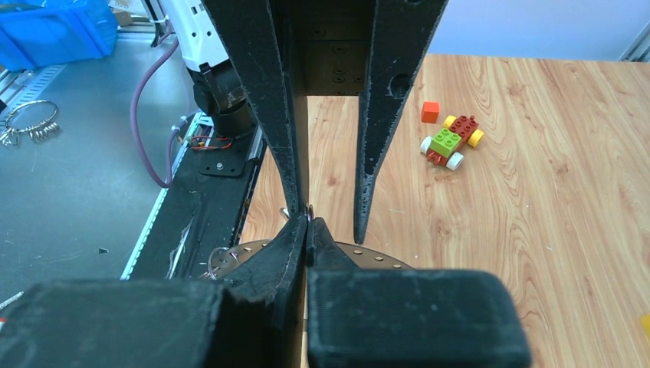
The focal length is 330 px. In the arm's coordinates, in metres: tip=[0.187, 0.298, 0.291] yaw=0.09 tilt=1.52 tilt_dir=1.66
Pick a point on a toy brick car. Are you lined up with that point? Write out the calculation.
Toy brick car: at (441, 146)
Where the gripper would land, going straight down: (316, 345)
Offset right in the image: about 0.179 m
Offset up in the image: about 0.257 m
Image right, in the arm's axes = (cos(yaw), sin(yaw)) = (cos(0.09), sin(0.09)) = (0.996, 0.090)
Image up, in the arm's axes = (-sin(yaw), cos(yaw)) = (-0.090, 0.996)
Move = offset right * image right + offset up * image up = 0.179 * (0.996, 0.090) + 0.257 * (-0.090, 0.996) = (0.155, 0.272) m
New position = tip + move = (0.187, 0.298) + (0.155, 0.272) = (0.342, 0.570) m
Distance to move = sqrt(0.155^2 + 0.272^2) = 0.313 m
Lined up (within 0.02 m)? 0.313 >= 0.02, so no
